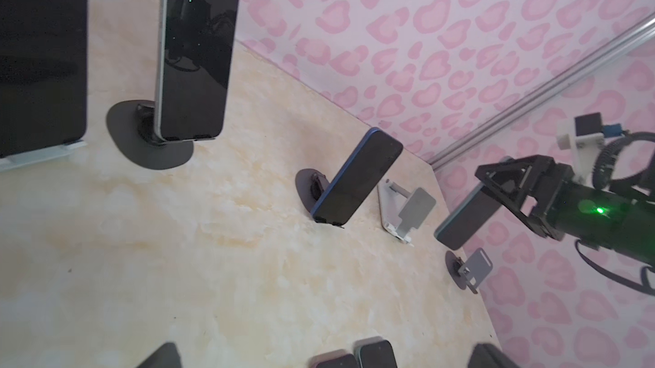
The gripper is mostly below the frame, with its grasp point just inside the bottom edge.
What is the Euclidean distance from the gripper fingertips to the black stand at (156, 154), in centimetres? Answer: 30.0 cm
What's the remaining forward stroke to the dark stand at (310, 182), in centimetres? Answer: 37.3 cm
How far apart sideways are the gripper tips and the dark stand at (310, 182), and in what direction, in centimetres? Answer: Left 1.7 cm
